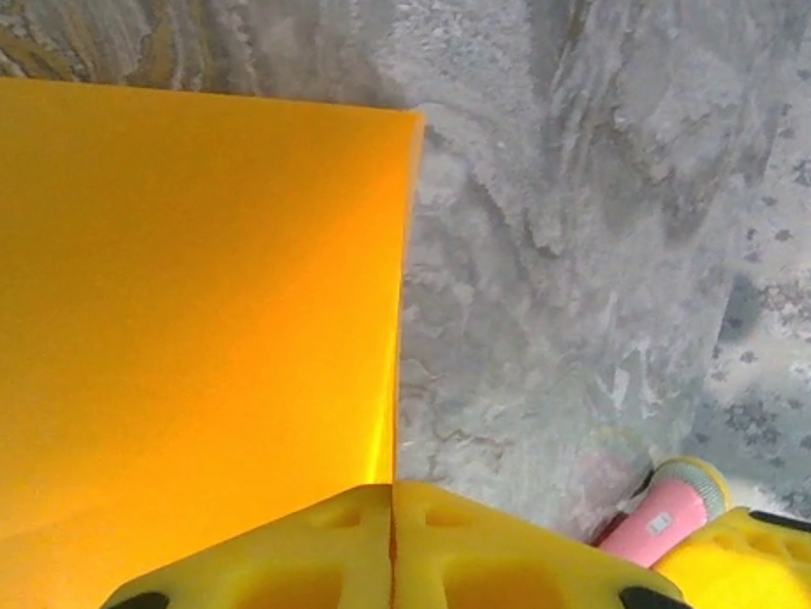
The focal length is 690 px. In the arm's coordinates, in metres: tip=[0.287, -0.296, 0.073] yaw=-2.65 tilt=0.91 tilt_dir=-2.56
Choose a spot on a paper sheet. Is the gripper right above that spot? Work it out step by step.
Paper sheet: pixel (175, 363)
Spot straight below the gripper: (146, 384)
Error right in the picture ≈ 0.005 m
Error up in the picture ≈ 0.002 m
Picture right, in the arm's axes = (cos(yaw), sin(yaw)) = (cos(-2.65), sin(-2.65)) = (-0.882, -0.472)
Picture up, in the arm's axes = (-sin(yaw), cos(yaw)) = (0.472, -0.882)
Move = error right × picture right + error up × picture up = 0.005 × (-0.882, -0.472) + 0.002 × (0.472, -0.882) = (-0.003, -0.004) m
Goal = tip + move = (0.287, -0.296) + (-0.003, -0.004) = (0.284, -0.300) m
Distance to move = √((-0.003)² + (-0.004)²) = 0.005 m
Lined up (within 0.02 m)? 0.005 < 0.02, so yes
